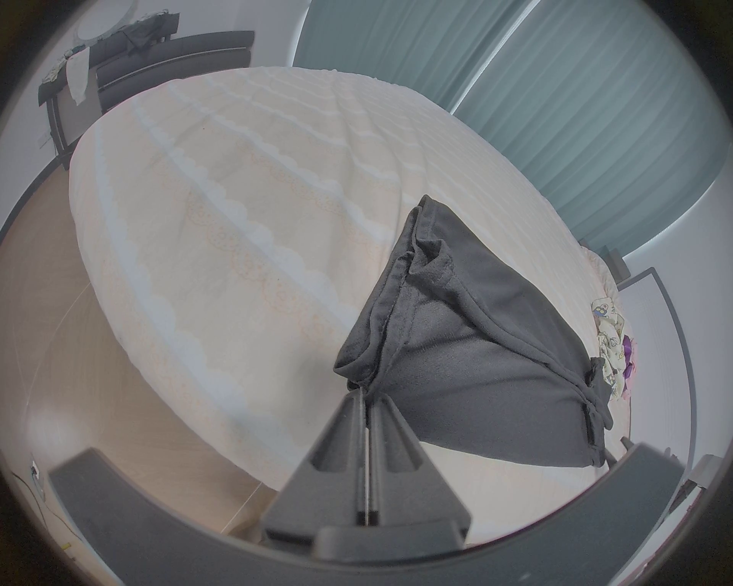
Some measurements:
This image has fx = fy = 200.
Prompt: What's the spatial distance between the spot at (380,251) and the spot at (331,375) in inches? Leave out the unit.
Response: 3.8

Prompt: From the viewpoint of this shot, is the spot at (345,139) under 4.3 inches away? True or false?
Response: false

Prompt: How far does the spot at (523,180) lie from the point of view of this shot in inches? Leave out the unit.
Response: 28.9

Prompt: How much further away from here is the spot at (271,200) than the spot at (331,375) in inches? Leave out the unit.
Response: 1.3

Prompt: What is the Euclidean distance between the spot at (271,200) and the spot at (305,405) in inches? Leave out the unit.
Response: 5.6

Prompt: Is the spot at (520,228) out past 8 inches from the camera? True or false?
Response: true

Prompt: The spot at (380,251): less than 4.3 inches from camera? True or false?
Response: false

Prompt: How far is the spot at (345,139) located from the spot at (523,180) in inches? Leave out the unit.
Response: 40.6

